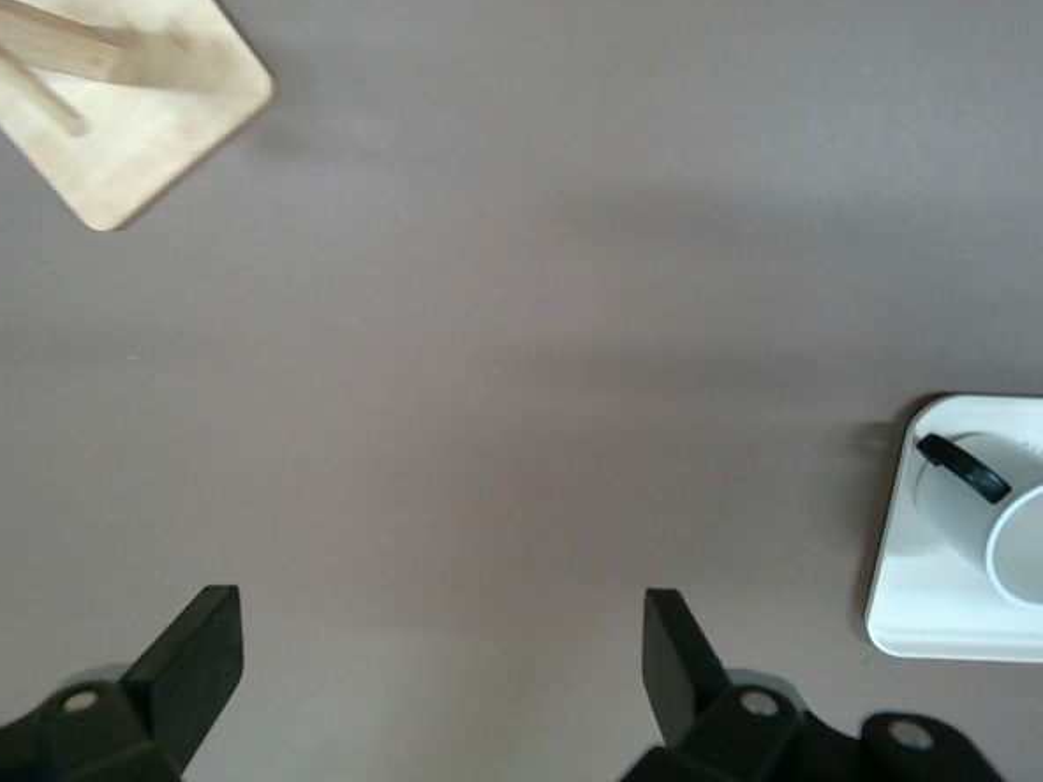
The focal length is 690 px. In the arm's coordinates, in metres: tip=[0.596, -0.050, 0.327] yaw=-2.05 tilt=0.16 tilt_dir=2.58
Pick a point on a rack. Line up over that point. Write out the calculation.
Rack: at (117, 87)
Going straight down, the gripper lands at: (475, 341)
Gap right in the image ≈ -0.221 m
Gap up in the image ≈ 0.172 m
Image right, in the arm's axes = (cos(yaw), sin(yaw)) = (cos(-2.05), sin(-2.05)) = (-0.461, -0.887)
Image up, in the arm's axes = (-sin(yaw), cos(yaw)) = (0.887, -0.461)
Move = gap right × image right + gap up × image up = -0.221 × (-0.461, -0.887) + 0.172 × (0.887, -0.461) = (0.254, 0.117) m
Target = tip + move = (0.596, -0.050) + (0.254, 0.117) = (0.850, 0.067) m
Distance to move = √(0.254² + 0.117²) = 0.280 m
Already lined up (within 0.02 m)? 0.280 ≥ 0.02, so no
